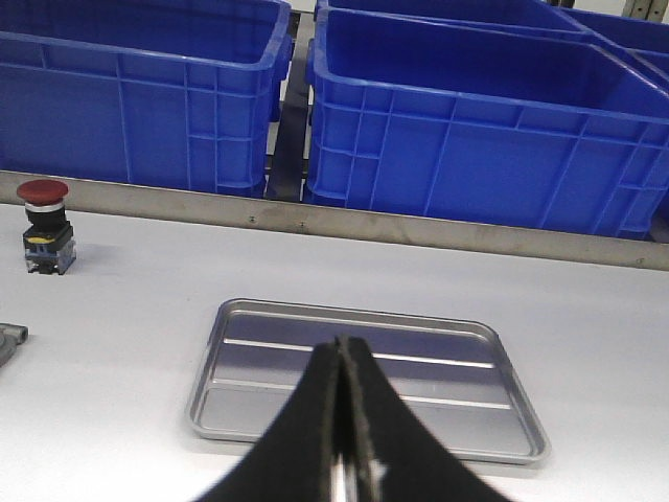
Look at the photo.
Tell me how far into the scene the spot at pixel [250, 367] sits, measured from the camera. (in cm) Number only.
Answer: 38.0
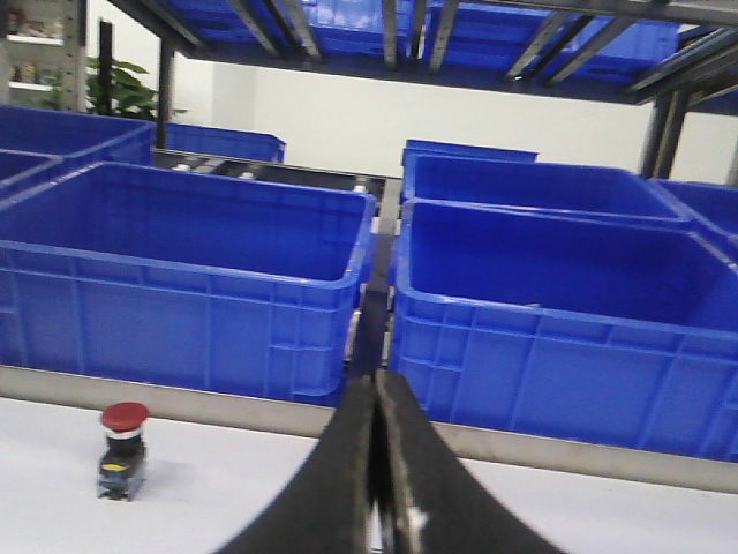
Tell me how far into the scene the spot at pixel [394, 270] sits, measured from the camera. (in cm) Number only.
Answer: 63.5
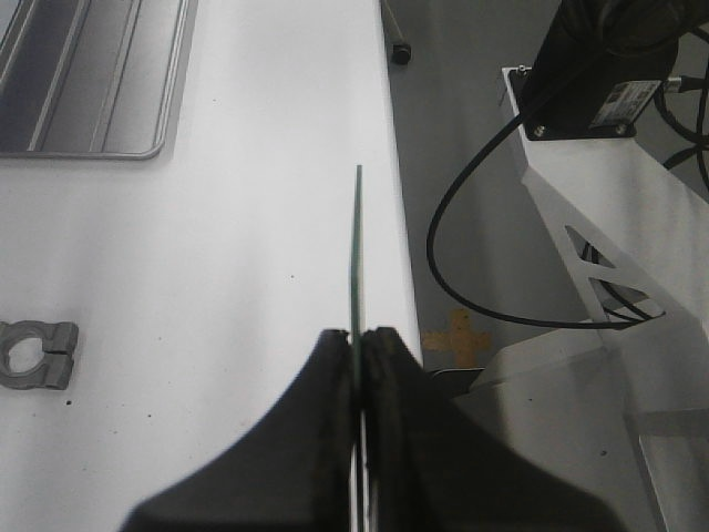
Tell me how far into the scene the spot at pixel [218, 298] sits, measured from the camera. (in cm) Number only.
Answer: 36.4
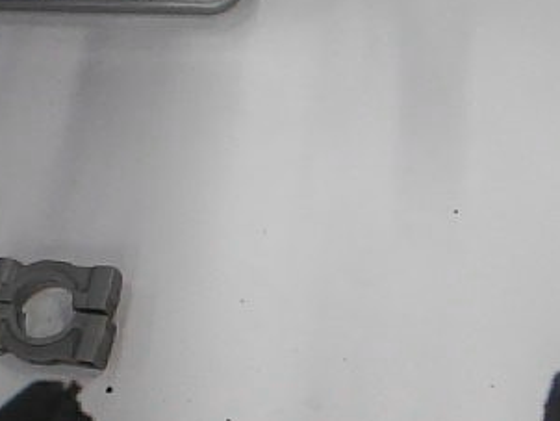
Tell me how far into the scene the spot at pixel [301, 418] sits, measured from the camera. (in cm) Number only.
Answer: 33.5
